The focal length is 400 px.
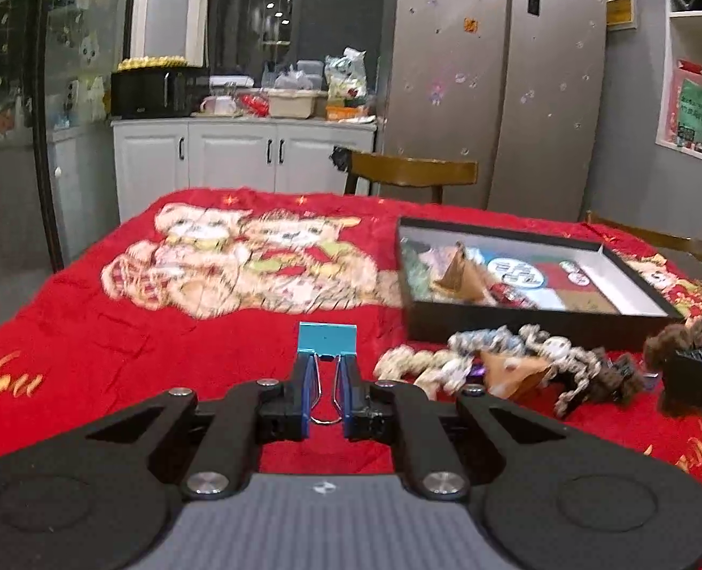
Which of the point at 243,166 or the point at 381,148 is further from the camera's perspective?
the point at 243,166

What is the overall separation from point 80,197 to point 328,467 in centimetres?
218.3

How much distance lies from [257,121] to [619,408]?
1.859m

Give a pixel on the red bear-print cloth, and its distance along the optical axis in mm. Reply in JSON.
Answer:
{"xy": [114, 320], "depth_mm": 313}

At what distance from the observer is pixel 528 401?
0.905 ft

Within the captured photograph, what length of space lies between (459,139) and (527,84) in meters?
0.376

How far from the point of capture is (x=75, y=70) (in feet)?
4.670

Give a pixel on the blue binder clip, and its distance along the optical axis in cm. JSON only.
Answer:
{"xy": [327, 337], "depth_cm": 17.2}

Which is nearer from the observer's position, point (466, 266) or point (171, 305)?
point (171, 305)

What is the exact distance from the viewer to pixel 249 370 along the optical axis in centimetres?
28.6

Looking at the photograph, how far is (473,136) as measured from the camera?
4.730 ft

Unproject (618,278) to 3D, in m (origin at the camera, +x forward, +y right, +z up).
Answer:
(0.465, 0.373, 0.006)

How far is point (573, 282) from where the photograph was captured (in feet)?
1.520

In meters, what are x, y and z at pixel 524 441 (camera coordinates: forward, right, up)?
(0.080, 0.040, -0.036)

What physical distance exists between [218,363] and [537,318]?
0.268 metres

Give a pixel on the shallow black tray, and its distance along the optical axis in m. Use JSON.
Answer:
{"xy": [540, 321], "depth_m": 0.325}

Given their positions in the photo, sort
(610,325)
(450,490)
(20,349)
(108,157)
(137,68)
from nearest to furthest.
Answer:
(450,490), (20,349), (610,325), (137,68), (108,157)

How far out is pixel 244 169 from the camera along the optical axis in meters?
1.853

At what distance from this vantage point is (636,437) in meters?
0.235

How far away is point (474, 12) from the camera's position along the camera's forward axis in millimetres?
1209
